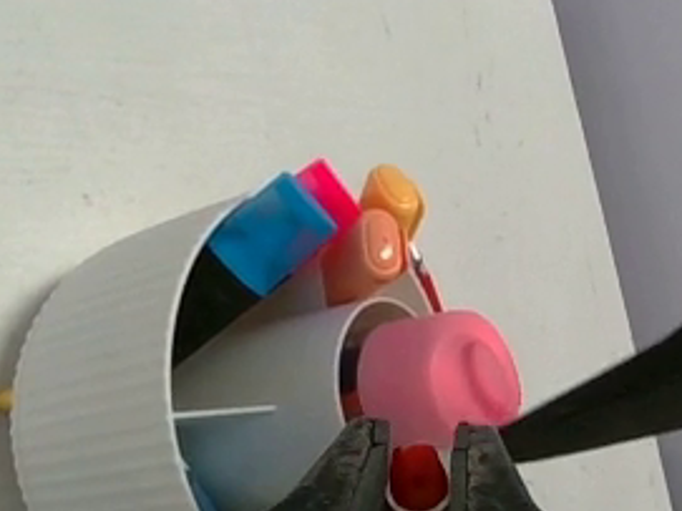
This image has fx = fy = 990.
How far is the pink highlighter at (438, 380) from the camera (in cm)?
29.9
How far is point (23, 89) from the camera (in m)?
0.359
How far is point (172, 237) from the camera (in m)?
0.306
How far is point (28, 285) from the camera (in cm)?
34.7
